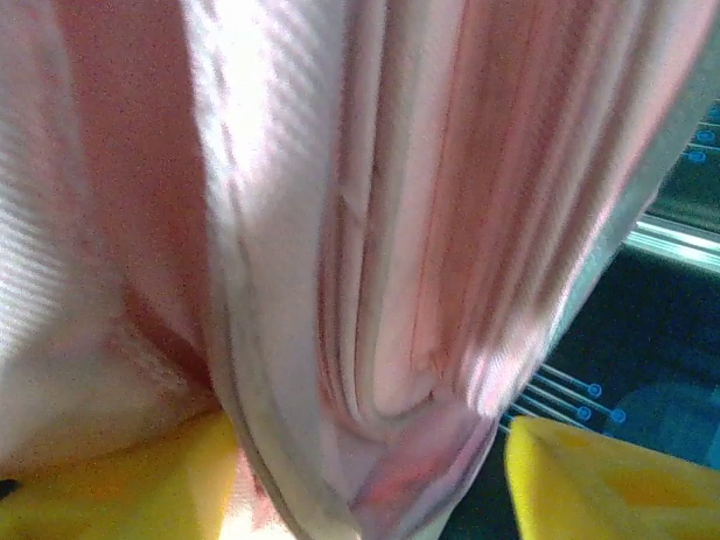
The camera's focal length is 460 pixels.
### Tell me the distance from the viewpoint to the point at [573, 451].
2.9 inches.

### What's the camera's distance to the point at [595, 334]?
26.5 inches.

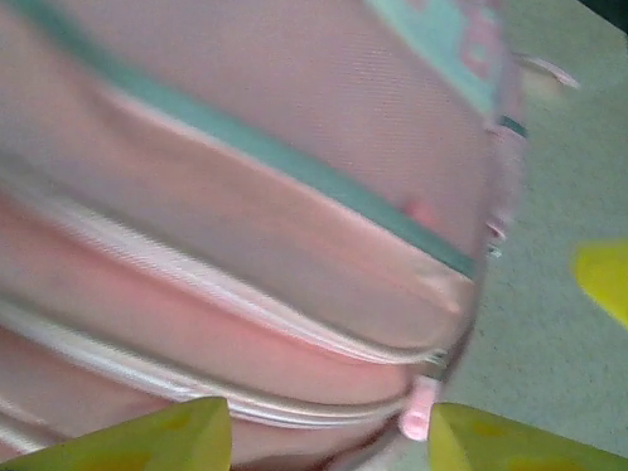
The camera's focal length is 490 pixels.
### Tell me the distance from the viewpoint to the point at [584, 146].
21.5 inches.

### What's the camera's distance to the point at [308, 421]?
7.2 inches.

